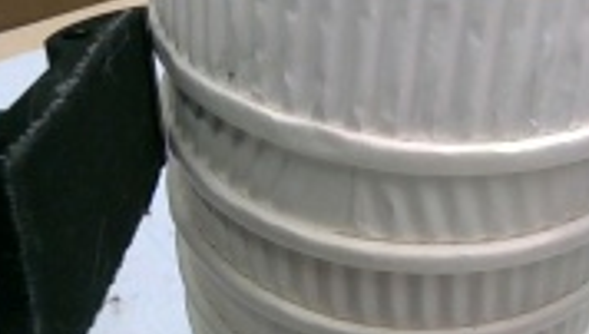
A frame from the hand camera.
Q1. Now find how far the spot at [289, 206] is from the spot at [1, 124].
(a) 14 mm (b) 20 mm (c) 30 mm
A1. c

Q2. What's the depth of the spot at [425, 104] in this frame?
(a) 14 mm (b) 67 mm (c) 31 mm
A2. b

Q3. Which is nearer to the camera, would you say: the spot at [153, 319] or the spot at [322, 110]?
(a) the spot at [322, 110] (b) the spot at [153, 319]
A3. a

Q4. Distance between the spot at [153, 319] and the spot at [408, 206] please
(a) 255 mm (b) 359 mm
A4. b

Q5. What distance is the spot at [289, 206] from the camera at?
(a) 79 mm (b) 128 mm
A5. a

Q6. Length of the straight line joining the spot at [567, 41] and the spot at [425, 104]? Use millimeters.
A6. 15 mm.

